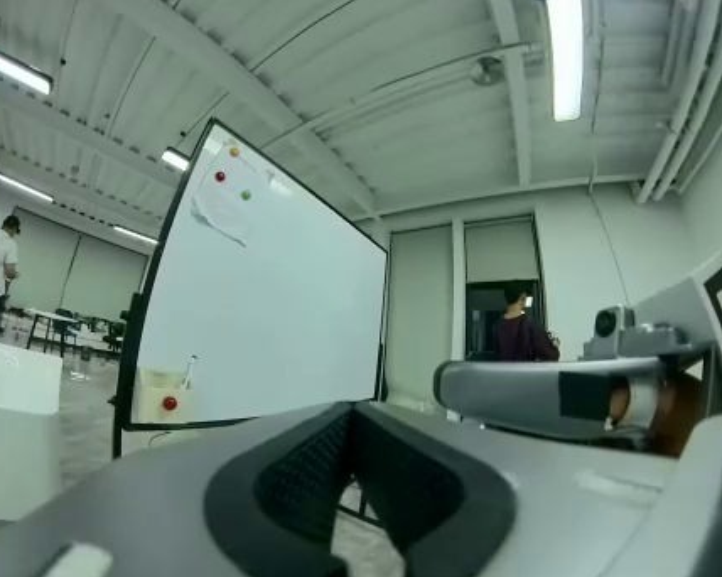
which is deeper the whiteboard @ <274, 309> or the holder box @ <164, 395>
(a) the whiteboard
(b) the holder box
(a)
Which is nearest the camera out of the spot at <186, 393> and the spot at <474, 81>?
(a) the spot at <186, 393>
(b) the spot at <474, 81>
(a)
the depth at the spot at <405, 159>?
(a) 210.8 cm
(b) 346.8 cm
(a)
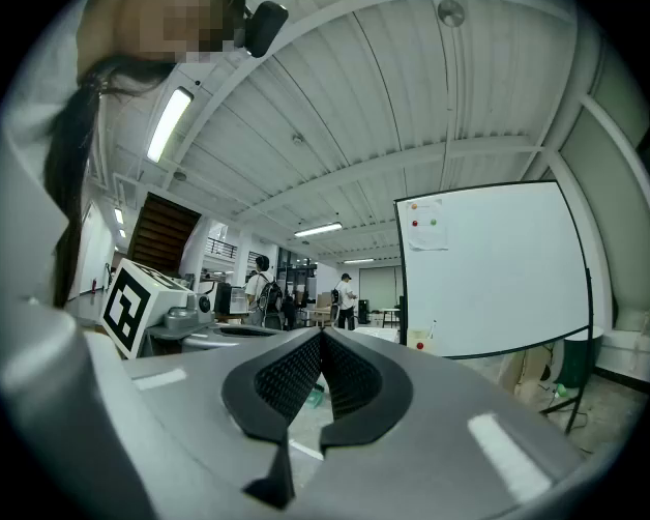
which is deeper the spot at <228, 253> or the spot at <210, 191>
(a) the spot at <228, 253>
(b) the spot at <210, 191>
(a)
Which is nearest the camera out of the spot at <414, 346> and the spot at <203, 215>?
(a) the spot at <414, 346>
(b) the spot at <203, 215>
(a)
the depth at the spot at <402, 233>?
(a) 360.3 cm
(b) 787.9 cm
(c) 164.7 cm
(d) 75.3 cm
(d)
